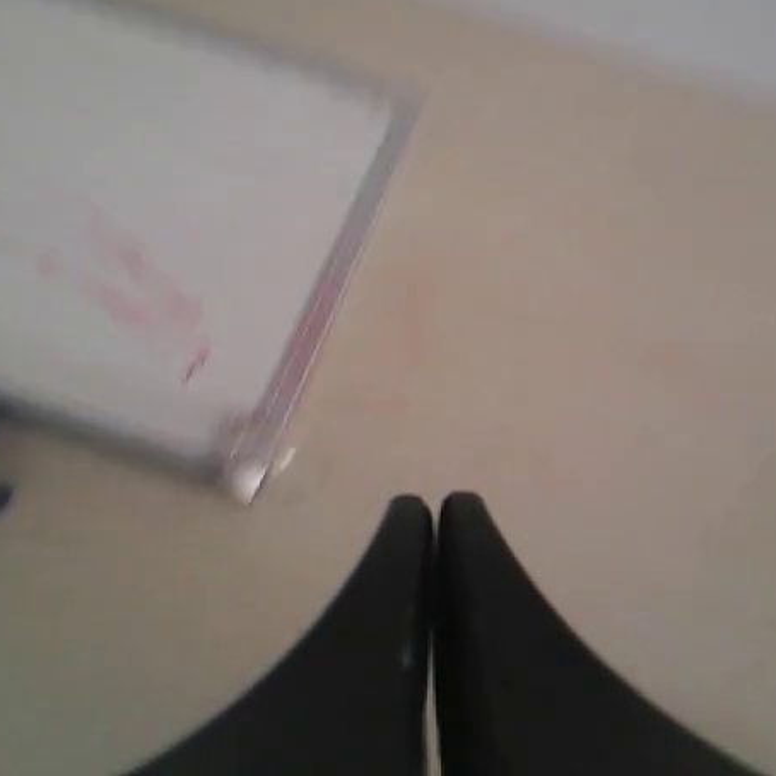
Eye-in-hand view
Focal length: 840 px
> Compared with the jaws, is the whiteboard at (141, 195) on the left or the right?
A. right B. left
B.
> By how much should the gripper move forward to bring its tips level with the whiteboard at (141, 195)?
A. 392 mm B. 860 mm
A.
